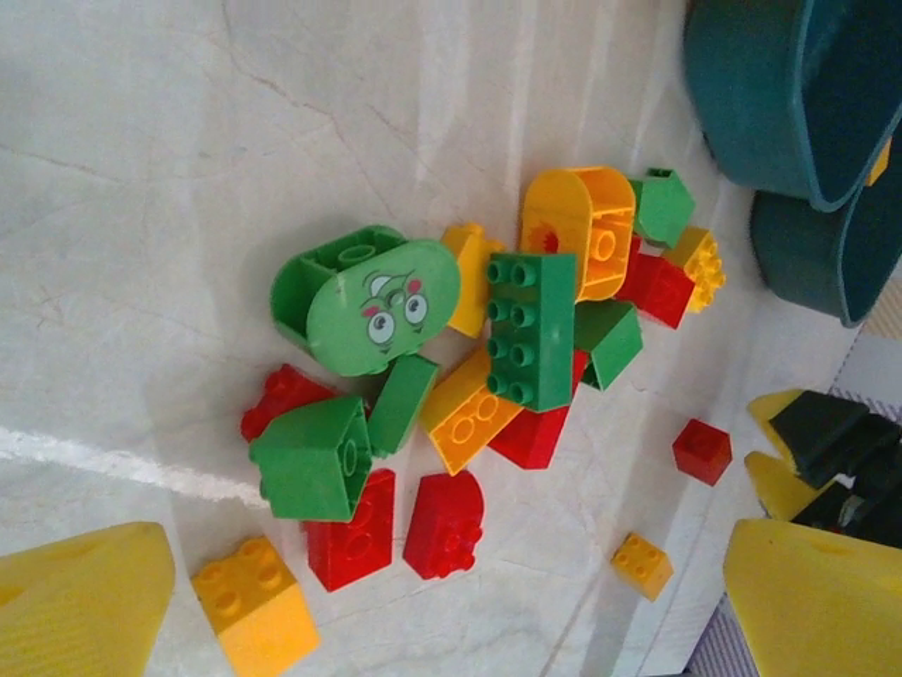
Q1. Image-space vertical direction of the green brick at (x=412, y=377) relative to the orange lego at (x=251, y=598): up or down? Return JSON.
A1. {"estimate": "up"}

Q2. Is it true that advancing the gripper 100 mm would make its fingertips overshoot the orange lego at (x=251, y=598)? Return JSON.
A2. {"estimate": true}

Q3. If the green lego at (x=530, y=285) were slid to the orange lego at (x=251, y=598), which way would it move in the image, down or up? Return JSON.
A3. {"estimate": "down"}

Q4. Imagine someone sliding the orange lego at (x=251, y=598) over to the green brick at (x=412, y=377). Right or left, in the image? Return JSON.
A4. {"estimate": "right"}

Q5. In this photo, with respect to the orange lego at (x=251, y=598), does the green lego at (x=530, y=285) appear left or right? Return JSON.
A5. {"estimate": "right"}

